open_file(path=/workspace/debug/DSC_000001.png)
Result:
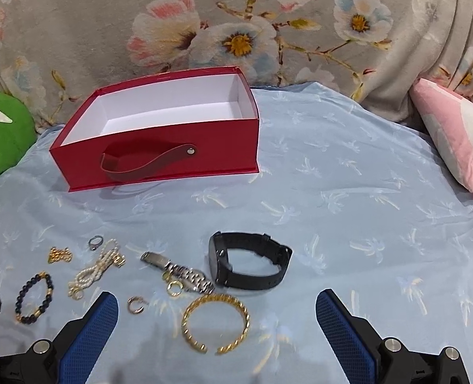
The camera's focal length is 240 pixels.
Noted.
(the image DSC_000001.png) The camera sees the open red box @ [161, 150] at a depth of 0.335 m.
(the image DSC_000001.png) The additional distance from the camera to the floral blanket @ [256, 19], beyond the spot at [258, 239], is 0.211 m.
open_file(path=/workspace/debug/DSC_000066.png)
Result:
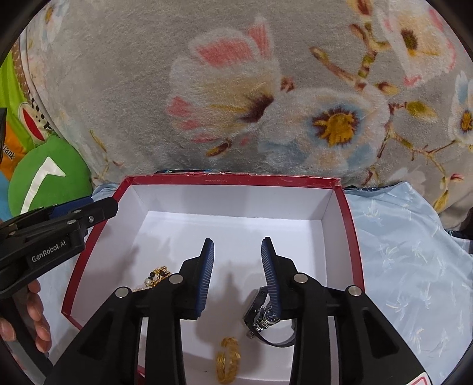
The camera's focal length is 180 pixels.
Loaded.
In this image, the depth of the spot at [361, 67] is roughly 0.144 m.
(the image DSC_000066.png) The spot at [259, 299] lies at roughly 0.173 m from the camera.
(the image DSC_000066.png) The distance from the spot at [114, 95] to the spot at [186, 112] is 0.151 m.
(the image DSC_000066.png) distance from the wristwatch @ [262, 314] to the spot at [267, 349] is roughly 0.057 m
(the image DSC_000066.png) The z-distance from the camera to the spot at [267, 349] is 0.163 m.
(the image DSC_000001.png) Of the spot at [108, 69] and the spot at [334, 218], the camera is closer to the spot at [334, 218].
